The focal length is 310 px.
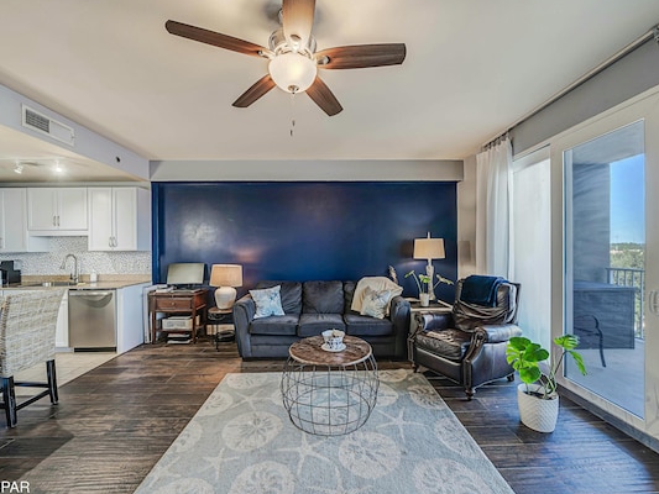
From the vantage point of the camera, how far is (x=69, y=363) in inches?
146

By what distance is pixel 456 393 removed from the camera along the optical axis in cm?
282

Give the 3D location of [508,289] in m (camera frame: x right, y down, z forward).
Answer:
(1.83, 0.43, 3.06)

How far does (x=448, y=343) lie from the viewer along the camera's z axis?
114 inches

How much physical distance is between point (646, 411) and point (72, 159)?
566 centimetres

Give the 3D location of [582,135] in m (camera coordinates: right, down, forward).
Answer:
(2.11, -0.93, 2.49)

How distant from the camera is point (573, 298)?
2696mm

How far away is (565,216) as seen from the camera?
107 inches

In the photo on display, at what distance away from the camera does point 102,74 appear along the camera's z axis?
2348mm

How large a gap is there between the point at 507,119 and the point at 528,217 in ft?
3.66

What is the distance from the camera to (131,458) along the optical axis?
202cm

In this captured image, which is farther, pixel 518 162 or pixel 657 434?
pixel 518 162

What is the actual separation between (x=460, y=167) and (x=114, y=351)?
5.50 meters

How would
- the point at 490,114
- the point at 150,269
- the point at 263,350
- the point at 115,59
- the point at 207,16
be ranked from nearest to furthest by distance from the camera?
the point at 207,16 < the point at 115,59 < the point at 490,114 < the point at 263,350 < the point at 150,269

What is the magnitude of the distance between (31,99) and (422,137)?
387 cm

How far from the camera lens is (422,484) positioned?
1734 millimetres

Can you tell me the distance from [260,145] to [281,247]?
1563 millimetres

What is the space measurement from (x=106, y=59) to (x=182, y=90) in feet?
1.74

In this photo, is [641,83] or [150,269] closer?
[641,83]

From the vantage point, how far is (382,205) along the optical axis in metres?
4.76

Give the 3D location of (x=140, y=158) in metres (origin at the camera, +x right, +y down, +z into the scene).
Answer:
(-2.70, -1.27, 4.45)

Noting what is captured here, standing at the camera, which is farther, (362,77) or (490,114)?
(490,114)

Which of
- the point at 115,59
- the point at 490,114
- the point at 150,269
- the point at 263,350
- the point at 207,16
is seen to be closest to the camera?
the point at 207,16
